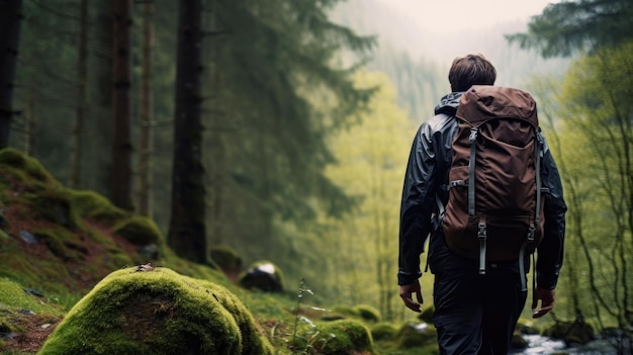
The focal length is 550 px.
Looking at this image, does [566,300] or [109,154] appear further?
[109,154]

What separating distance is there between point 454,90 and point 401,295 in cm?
127

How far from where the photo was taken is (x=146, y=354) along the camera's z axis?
8.92 ft

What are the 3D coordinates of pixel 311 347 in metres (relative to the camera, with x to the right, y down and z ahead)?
(-0.04, 1.43, 4.60)

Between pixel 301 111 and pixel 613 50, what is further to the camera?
pixel 301 111

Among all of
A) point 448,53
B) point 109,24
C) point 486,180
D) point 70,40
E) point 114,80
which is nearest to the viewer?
point 486,180

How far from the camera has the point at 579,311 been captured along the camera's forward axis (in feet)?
25.3

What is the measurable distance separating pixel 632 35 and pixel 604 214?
106 inches

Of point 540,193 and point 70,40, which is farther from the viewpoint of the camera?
point 70,40

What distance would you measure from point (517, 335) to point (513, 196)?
5824mm

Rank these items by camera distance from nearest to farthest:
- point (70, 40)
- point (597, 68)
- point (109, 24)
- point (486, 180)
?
point (486, 180) < point (597, 68) < point (109, 24) < point (70, 40)

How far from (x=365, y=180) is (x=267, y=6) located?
664 centimetres

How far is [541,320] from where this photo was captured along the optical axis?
11.1 meters

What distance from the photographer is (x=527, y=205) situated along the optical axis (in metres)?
2.69

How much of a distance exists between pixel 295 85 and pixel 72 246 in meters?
11.5

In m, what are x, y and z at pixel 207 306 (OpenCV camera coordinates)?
(-0.59, 0.70, 2.96)

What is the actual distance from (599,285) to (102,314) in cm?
702

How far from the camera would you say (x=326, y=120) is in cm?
1908

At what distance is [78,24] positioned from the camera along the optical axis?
16.0 metres

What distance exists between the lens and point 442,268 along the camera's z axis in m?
2.86

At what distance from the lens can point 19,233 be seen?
6719 mm

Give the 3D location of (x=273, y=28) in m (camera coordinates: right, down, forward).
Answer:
(-1.28, -4.43, 16.30)

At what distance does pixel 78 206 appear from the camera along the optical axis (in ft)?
32.1
